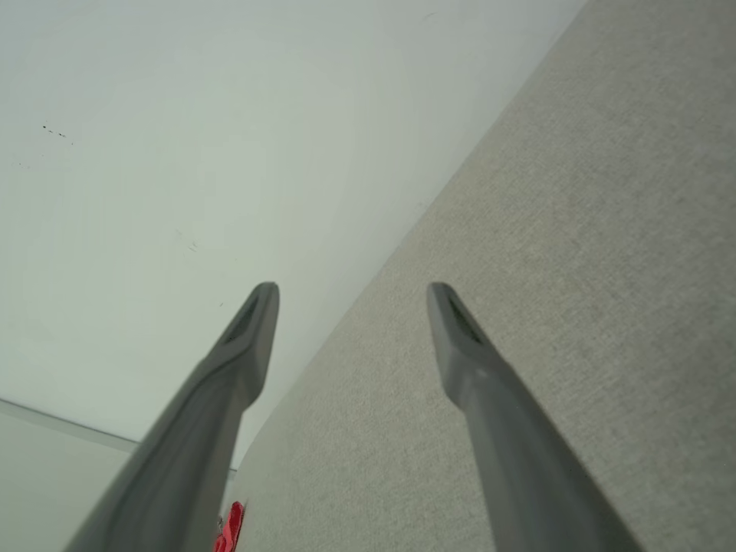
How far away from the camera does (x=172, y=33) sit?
475 millimetres

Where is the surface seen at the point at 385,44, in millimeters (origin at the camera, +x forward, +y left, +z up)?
(488, -23, 305)

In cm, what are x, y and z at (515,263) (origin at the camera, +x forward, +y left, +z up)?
(24.7, -9.6, 0.8)

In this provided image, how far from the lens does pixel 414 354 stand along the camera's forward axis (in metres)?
0.303

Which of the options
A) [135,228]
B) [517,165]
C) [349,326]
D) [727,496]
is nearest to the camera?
[727,496]

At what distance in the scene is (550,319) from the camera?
204 millimetres

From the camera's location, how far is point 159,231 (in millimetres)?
637

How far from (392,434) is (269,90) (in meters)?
0.474

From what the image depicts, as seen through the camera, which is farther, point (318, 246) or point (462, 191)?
point (318, 246)

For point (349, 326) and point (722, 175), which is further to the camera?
point (349, 326)

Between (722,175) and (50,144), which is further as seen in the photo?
(50,144)

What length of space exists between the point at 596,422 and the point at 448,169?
47.6 centimetres

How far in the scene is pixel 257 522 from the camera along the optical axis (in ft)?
1.487

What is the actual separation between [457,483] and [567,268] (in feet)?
0.440

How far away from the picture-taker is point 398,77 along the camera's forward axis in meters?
0.509

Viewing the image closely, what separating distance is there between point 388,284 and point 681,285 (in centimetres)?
29.1

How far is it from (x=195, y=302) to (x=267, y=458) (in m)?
0.345

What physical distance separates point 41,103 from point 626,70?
72.1 centimetres

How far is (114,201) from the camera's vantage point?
0.605 meters

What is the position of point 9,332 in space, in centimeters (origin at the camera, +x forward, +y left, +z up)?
(77.2, 79.9, -12.6)

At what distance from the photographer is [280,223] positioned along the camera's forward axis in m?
0.631

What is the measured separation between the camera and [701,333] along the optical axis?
0.143 m

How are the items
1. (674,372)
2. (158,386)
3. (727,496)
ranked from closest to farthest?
(727,496)
(674,372)
(158,386)
